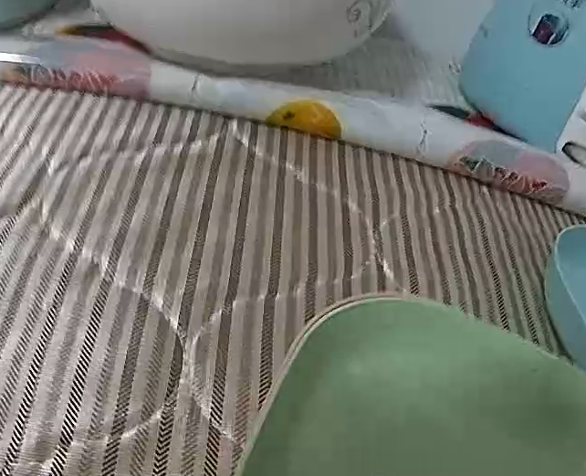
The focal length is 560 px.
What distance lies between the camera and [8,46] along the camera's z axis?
269 mm

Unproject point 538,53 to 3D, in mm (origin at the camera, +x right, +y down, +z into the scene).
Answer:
(159, -127, 331)

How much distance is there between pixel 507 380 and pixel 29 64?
0.27 metres

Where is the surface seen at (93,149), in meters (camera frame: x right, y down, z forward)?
(-0.094, -0.045, 0.255)

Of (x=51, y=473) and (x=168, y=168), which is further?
(x=168, y=168)

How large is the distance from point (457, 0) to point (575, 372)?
36.4 cm

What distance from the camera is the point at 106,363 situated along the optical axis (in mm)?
180

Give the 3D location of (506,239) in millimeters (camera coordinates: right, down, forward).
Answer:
(116, -2, 293)

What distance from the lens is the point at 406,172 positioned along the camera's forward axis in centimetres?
30.8

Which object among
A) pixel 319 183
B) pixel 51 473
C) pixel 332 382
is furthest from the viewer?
pixel 319 183

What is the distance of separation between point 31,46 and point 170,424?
22.0 cm

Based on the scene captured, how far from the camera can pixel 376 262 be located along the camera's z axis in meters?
0.25

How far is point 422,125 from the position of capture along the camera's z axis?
0.30 m

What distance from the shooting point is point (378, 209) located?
0.28 metres

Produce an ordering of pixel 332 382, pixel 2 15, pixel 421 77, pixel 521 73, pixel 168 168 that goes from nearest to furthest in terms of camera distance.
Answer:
pixel 332 382 < pixel 168 168 < pixel 2 15 < pixel 521 73 < pixel 421 77

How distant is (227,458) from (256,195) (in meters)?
0.13

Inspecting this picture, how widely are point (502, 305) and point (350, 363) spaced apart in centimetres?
11.0

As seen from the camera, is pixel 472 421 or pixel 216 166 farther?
pixel 216 166

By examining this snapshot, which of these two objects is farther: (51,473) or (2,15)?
(2,15)

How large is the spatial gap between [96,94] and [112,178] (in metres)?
0.07

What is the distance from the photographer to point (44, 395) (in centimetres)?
16.5

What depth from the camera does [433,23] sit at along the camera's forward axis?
45.6cm

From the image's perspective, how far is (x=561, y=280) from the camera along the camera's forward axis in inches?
9.29
